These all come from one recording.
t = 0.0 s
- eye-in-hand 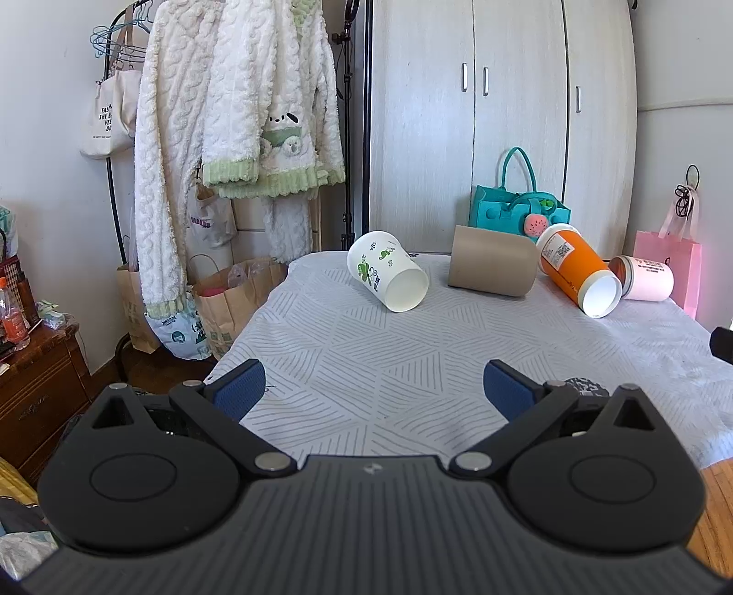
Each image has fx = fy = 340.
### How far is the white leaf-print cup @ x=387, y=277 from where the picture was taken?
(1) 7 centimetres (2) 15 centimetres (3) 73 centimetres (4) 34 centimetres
4

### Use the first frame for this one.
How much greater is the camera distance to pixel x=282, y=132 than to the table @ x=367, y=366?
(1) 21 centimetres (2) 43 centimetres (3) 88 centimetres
2

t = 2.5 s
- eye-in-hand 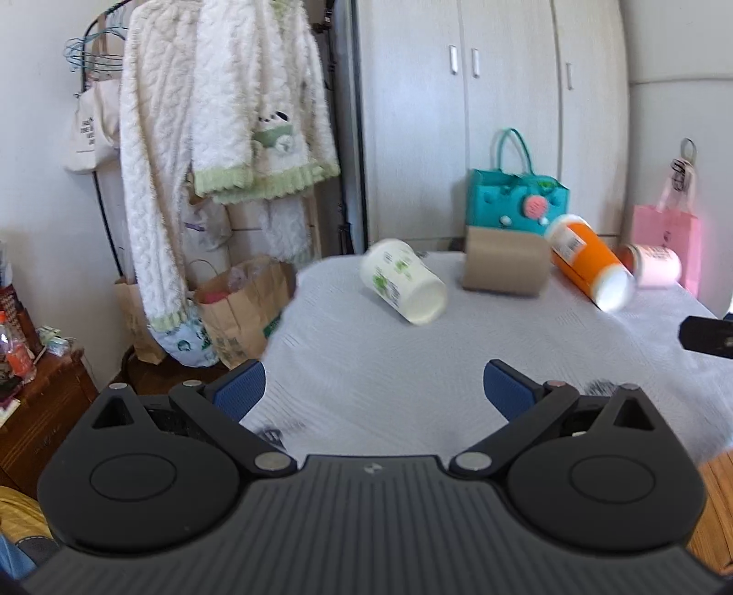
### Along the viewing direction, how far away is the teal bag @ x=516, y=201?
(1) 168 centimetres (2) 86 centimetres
2

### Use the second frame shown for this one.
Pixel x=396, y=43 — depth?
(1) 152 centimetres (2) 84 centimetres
2

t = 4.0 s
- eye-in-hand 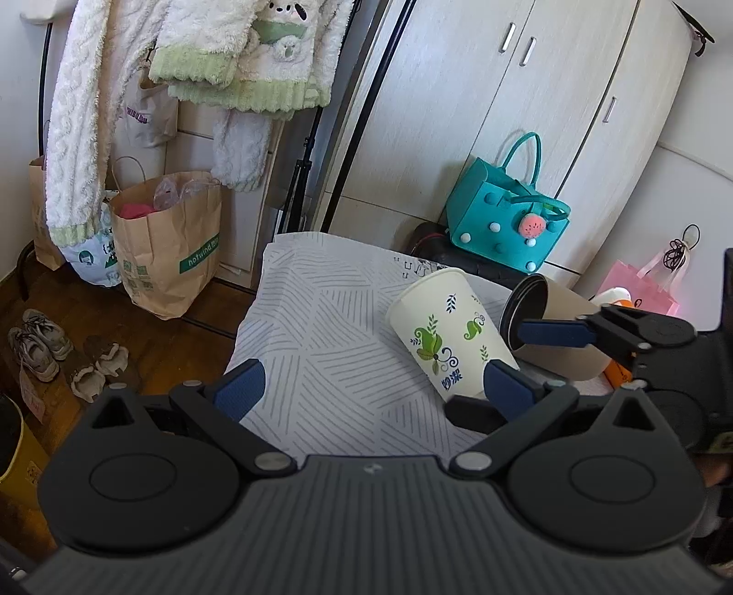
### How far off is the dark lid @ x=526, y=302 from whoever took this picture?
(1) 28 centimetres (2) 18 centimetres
1

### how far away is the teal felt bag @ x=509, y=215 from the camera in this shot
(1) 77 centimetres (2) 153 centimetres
1

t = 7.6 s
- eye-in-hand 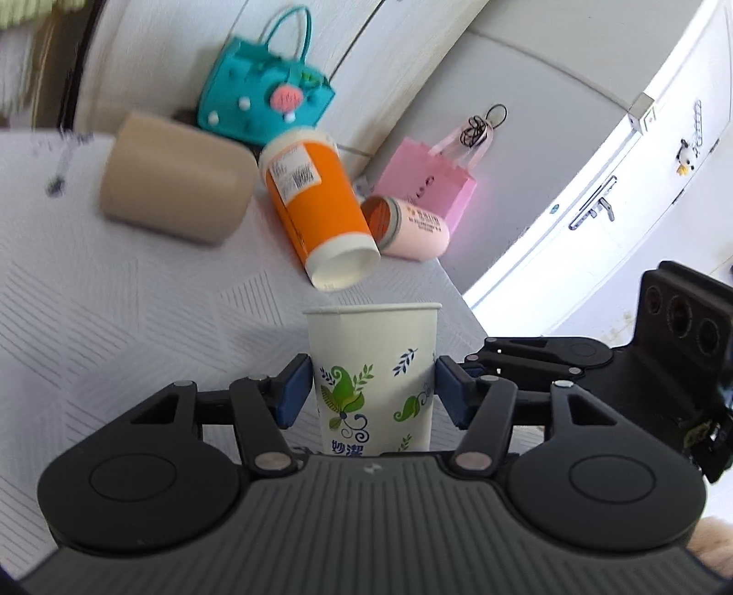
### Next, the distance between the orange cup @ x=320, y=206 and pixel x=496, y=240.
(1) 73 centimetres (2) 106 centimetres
1

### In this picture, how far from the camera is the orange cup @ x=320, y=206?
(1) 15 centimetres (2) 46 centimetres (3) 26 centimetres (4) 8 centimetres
3

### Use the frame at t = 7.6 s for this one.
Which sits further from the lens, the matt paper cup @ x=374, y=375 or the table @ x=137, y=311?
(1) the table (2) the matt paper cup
1

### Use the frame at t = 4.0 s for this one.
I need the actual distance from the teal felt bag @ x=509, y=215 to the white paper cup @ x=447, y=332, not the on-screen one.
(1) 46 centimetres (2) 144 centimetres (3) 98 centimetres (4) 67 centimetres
4

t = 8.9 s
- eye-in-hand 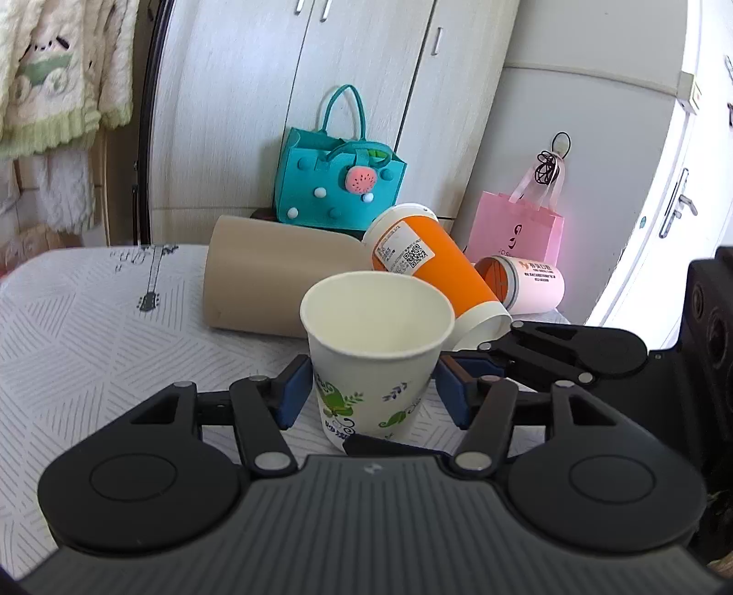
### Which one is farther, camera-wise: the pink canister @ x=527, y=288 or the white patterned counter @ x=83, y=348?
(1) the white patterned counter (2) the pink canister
2

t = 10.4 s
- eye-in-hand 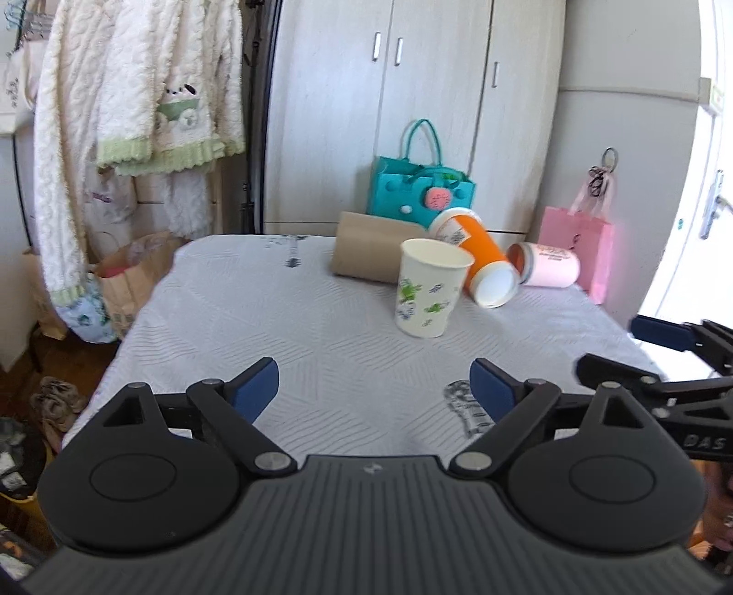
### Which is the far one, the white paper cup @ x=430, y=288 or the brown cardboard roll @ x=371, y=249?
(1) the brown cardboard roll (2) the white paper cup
1

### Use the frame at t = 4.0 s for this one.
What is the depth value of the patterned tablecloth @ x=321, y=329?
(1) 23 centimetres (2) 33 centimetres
1

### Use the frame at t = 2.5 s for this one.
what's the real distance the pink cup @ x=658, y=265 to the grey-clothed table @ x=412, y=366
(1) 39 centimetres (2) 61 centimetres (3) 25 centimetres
1

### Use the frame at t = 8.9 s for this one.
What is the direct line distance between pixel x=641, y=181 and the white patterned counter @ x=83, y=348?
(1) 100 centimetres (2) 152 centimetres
1

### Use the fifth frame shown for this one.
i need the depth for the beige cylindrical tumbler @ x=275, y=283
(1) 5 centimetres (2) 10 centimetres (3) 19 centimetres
3

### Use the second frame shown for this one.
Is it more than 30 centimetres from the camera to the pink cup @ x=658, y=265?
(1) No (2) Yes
2

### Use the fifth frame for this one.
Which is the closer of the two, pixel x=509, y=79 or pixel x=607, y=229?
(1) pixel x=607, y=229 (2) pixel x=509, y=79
1

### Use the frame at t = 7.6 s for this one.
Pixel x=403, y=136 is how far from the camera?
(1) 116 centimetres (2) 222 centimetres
1

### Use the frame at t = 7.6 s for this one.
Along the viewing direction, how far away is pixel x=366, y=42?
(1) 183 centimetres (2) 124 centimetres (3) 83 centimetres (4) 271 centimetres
3

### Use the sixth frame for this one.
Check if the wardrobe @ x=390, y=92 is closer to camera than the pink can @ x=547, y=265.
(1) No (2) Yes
1

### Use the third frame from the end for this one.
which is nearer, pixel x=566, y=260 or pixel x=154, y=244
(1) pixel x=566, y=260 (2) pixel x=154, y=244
2

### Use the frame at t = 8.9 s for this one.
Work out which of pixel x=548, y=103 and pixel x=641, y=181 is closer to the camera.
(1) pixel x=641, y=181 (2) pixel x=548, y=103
1

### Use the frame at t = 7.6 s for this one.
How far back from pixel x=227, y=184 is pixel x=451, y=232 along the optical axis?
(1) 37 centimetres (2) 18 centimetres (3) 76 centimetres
3

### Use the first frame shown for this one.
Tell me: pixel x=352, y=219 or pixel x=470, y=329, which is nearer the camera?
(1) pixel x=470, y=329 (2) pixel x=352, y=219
1

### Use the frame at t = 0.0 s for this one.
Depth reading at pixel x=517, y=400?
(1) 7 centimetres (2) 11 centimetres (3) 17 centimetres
2

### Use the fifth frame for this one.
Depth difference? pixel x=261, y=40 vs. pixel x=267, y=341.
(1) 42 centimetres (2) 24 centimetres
1

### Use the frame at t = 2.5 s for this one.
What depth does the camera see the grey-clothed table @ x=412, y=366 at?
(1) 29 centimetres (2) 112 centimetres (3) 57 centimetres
1

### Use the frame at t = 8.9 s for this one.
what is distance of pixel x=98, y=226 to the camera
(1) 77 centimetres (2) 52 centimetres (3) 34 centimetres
1

